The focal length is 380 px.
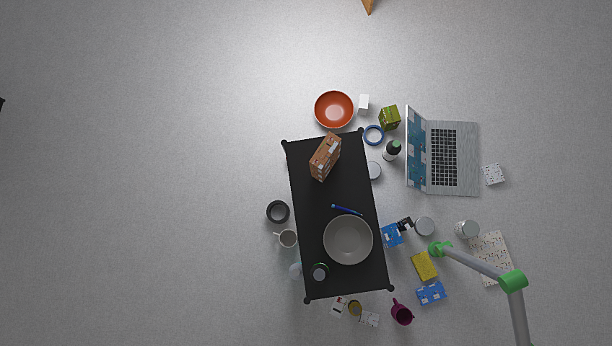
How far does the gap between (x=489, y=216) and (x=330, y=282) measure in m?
0.966

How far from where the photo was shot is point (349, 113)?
178.1 centimetres

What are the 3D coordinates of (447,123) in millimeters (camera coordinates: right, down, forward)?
(655, -228, 1759)

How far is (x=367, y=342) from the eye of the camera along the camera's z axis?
5.255 feet

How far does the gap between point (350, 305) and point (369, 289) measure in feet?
1.740

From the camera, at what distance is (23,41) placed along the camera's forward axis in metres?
1.984

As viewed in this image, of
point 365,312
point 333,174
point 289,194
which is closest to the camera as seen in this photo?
point 333,174

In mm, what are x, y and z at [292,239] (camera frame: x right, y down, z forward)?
(-60, 298, 1700)

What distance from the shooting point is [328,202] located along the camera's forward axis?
111.4 cm

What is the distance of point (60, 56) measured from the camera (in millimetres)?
1954

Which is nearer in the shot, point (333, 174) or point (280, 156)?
point (333, 174)

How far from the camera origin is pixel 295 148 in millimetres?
1152

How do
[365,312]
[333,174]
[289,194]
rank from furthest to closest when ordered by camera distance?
[289,194]
[365,312]
[333,174]

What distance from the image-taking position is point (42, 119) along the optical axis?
188.9 cm

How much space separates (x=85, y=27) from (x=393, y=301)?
2030mm

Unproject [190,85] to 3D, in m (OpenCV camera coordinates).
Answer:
(-0.569, -0.433, 1.882)

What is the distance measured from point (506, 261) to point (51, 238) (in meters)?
2.036

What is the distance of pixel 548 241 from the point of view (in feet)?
5.390

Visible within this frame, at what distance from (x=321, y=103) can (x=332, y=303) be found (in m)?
0.907

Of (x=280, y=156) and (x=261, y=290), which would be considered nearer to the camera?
(x=261, y=290)

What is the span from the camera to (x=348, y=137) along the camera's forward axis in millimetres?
1150

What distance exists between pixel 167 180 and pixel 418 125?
3.875ft

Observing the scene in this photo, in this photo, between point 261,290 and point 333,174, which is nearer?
point 333,174
